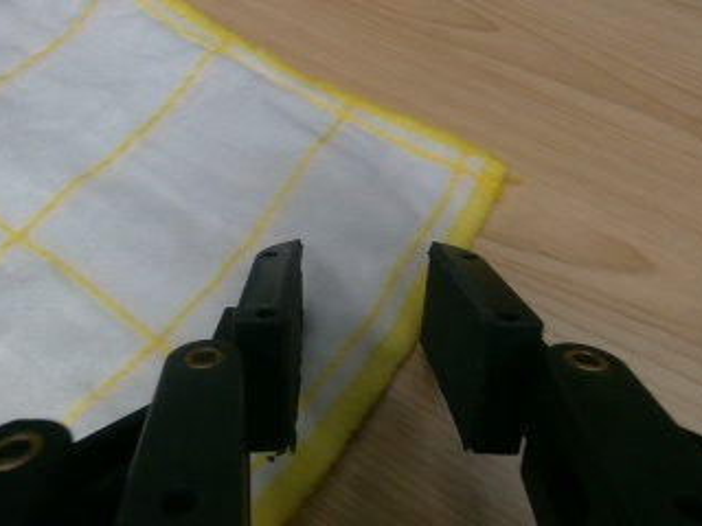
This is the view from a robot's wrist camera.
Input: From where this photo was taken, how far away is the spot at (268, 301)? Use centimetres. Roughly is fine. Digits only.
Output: 7
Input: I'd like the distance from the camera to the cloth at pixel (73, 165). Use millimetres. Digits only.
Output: 128
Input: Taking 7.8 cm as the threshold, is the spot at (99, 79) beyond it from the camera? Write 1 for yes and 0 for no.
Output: 1
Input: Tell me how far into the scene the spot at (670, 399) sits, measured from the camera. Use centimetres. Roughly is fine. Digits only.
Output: 11
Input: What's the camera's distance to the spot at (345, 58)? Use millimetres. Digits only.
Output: 153
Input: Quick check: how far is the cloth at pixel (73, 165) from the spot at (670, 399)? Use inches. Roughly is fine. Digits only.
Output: 6
